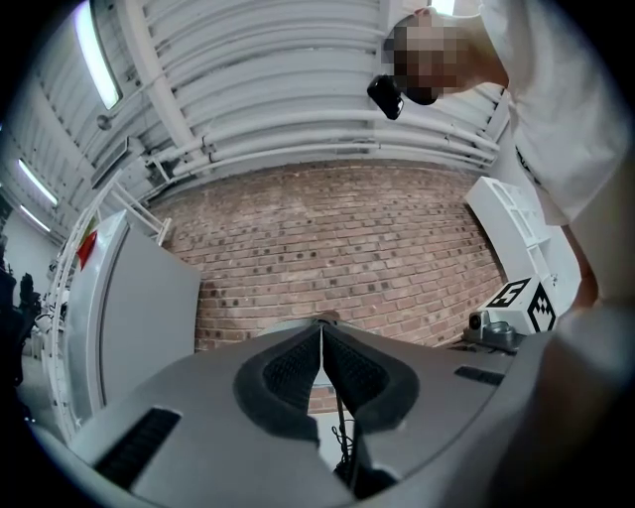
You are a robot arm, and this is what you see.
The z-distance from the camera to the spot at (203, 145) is 90.4 cm.
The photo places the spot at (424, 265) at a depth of 79.6 cm.
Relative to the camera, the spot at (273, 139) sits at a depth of 102.6 cm.
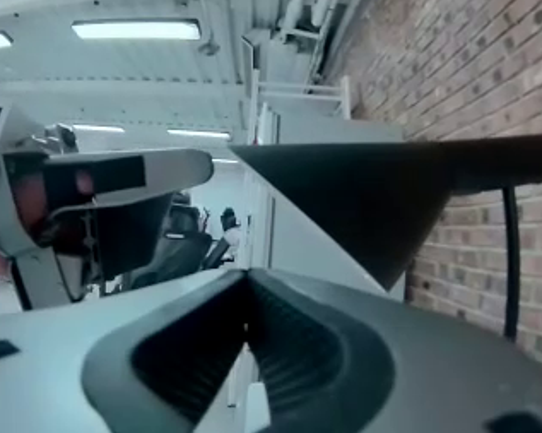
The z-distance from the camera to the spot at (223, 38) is 219.3 cm.
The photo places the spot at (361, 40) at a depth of 132.1 cm.
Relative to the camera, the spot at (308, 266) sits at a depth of 87.5 cm.
